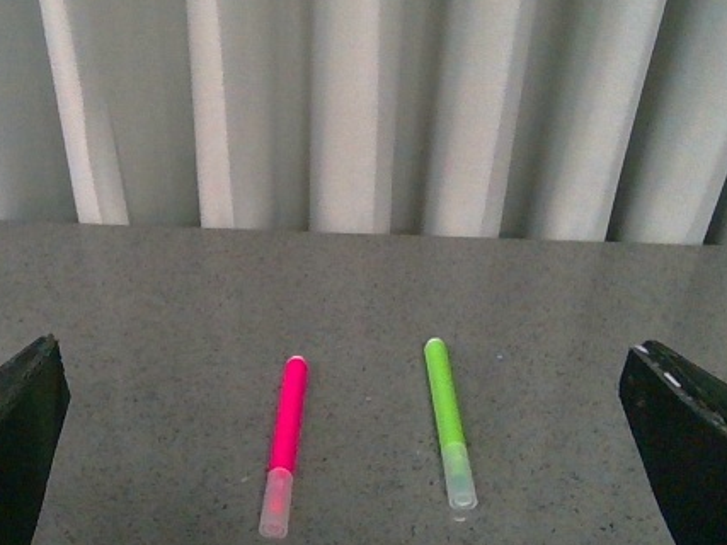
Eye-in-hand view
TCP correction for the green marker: right by 0.100 metres / down by 0.262 metres
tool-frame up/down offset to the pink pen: down by 0.260 metres
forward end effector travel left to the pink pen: 0.249 metres
